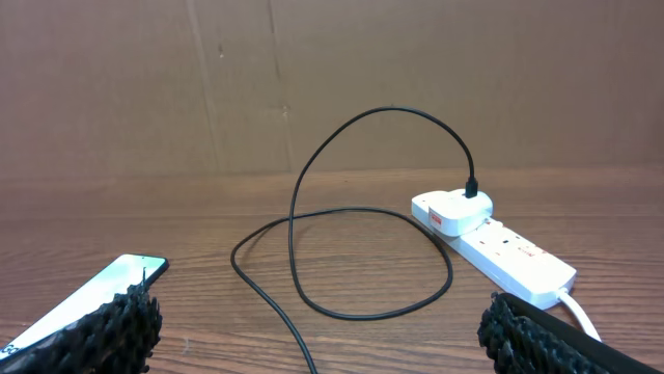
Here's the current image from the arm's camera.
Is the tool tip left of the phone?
no
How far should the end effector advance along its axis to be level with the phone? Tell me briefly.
Approximately 246 millimetres.
